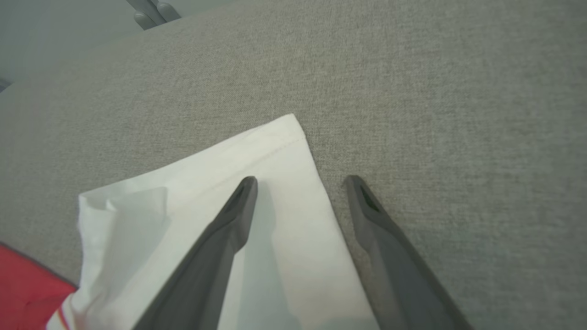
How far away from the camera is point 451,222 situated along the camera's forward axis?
0.08 meters

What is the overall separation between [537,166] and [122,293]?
18.1cm

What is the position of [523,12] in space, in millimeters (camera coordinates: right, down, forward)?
(115, -76, 107)

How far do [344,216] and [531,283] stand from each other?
63mm

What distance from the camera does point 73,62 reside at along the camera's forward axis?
0.25 meters

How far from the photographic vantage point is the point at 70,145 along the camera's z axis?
168mm

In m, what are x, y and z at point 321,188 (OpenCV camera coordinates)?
(0.012, 0.011, 0.098)

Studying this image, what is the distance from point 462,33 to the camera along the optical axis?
0.362 feet

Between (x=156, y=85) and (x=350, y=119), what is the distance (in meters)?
0.14

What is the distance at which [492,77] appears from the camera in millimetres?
97

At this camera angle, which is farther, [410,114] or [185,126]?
[185,126]

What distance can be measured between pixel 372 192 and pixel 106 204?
0.11 metres

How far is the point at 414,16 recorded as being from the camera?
0.406ft

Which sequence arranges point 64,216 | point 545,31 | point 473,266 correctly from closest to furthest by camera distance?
point 473,266 → point 545,31 → point 64,216

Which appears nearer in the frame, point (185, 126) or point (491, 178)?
point (491, 178)

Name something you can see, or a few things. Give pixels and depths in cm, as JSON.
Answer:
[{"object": "white sleeve", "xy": [294, 256], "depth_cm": 9.1}]

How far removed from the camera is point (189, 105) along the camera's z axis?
0.471ft

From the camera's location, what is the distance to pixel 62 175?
0.16 metres
